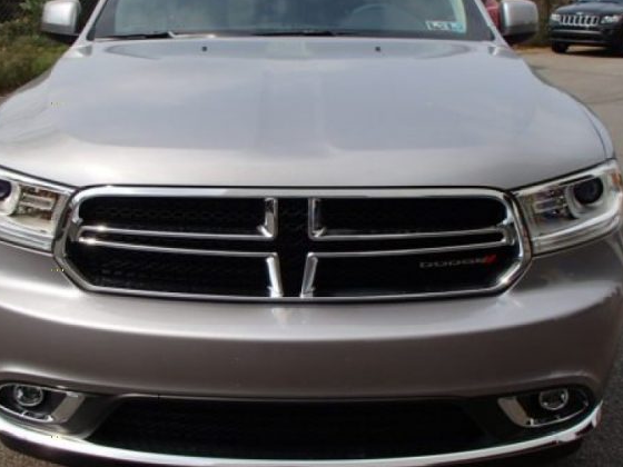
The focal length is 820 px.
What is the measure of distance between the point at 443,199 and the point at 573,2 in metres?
19.4

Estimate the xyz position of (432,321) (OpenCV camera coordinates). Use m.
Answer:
(0.30, 0.22, 2.07)

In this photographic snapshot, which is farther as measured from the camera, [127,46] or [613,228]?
[127,46]

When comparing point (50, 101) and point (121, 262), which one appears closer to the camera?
point (121, 262)

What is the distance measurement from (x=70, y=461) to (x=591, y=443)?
5.97 ft

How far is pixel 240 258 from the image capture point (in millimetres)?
2115

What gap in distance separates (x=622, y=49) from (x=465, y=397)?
1827 centimetres

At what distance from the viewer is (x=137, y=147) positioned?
2134mm

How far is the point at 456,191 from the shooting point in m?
2.11

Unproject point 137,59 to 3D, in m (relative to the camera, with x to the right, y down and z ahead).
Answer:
(-0.64, -0.64, 2.99)

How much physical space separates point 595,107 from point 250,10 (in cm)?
861

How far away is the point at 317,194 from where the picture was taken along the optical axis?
6.77ft

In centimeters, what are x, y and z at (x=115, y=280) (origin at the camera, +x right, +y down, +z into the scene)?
(-52, 12, 214)

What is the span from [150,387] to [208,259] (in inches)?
13.9

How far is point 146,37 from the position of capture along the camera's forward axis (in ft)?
11.1

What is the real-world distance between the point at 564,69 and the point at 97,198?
593 inches

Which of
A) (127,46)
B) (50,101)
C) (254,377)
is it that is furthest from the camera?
(127,46)

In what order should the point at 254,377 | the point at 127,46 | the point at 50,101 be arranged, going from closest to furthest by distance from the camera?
the point at 254,377 < the point at 50,101 < the point at 127,46

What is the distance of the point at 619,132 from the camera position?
920cm

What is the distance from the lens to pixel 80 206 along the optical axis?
2.11 meters

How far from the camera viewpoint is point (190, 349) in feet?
6.57

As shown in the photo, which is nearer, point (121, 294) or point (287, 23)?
point (121, 294)

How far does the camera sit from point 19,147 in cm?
224
